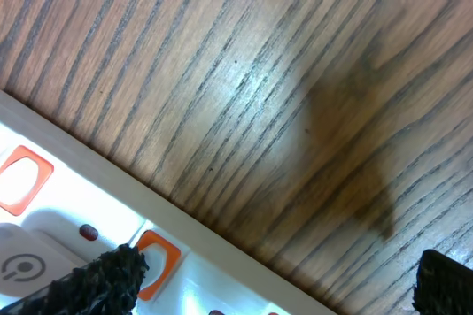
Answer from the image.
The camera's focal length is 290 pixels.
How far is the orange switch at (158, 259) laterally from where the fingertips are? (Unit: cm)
Left 4.3 centimeters
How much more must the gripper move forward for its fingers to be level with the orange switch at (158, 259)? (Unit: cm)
0.5 centimeters
